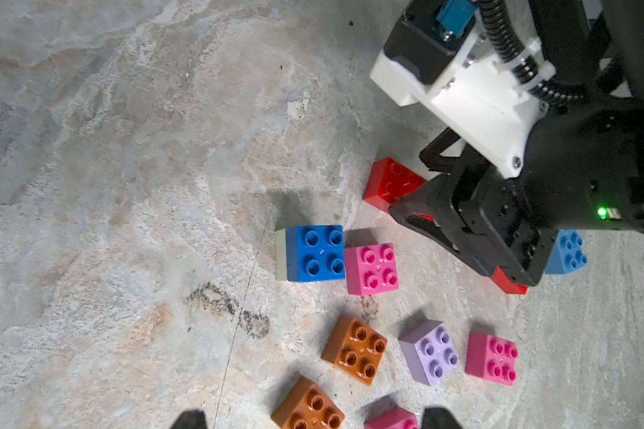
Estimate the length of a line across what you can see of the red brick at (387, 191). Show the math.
Physical size ≈ 3.7 cm
Edge pixels: (377, 208), (404, 166)
Size in the image = √((404 − 377)² + (208 − 166)²) = 50 px
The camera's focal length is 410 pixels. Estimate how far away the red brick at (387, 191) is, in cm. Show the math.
Distance from the camera = focal length × physical size ÷ size in the image = 410 × 3.7 ÷ 50 = 30.3 cm
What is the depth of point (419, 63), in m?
0.211
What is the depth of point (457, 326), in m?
0.336
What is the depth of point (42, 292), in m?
0.221
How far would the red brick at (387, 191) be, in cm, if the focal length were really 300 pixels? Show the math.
Distance from the camera = focal length × physical size ÷ size in the image = 300 × 3.7 ÷ 50 = 22.2 cm
